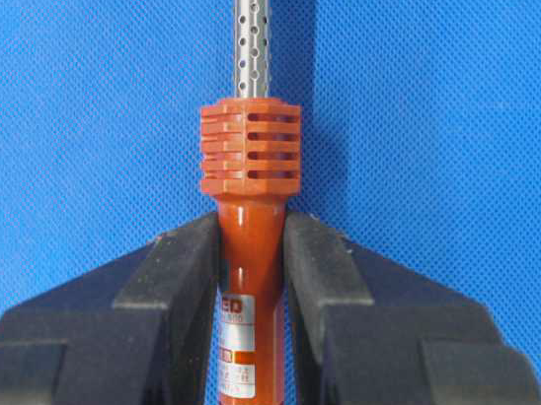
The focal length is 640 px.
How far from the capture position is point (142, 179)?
0.154m

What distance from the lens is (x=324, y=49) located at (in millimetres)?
152

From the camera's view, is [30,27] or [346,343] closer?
[346,343]

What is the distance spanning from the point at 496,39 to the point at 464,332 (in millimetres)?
93

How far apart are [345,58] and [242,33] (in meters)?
0.025

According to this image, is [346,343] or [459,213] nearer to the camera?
[346,343]

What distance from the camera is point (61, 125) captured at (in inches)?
6.07

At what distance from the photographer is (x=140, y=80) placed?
0.504 ft

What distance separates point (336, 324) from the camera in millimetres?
81

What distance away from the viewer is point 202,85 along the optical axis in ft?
0.501

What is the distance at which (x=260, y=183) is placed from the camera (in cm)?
14.4

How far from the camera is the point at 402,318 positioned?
0.082 meters

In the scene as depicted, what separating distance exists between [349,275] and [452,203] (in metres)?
0.060

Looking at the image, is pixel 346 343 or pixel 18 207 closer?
pixel 346 343

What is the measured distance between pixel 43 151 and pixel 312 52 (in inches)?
2.71

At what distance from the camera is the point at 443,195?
151 millimetres

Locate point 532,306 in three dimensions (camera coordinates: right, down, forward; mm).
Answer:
(61, 24, 151)

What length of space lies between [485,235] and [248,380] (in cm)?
6.5

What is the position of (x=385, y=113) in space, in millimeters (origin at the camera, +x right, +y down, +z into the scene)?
(27, -21, 151)

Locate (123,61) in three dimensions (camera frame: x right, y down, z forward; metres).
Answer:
(-0.035, -0.034, 0.154)

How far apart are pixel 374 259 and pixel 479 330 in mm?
31
